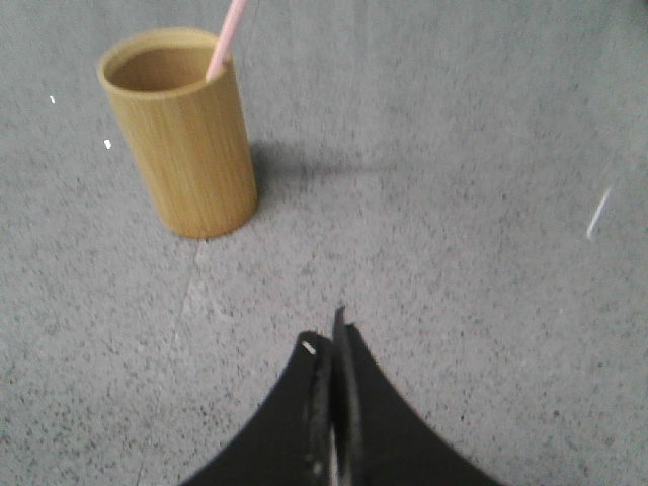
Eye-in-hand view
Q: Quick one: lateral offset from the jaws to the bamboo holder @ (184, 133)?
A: Left by 8.8 centimetres
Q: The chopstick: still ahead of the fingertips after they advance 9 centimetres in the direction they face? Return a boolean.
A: True
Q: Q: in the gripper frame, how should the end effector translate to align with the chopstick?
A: Left by 5.8 centimetres, up by 7.3 centimetres
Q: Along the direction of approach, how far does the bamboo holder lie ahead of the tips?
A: 20.8 centimetres
